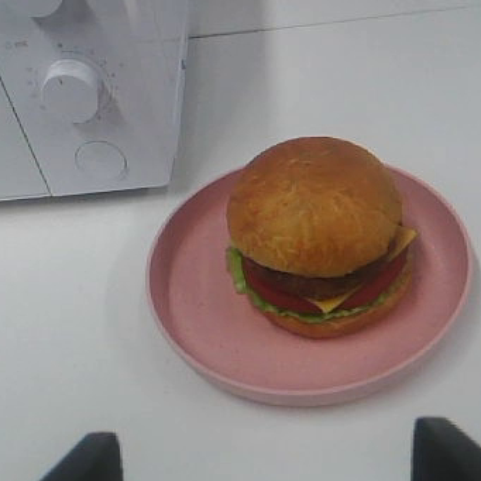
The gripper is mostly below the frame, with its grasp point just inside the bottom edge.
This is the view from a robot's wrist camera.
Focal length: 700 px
- the burger located at column 320, row 237 forward separation from fingertips along the gripper's axis: 26cm
- the burger located at column 320, row 237 left/right of gripper: right
- the pink plate located at column 205, row 318 left/right of gripper: left
- the pink plate located at column 205, row 318 forward distance from tips along the gripper's axis: 32cm
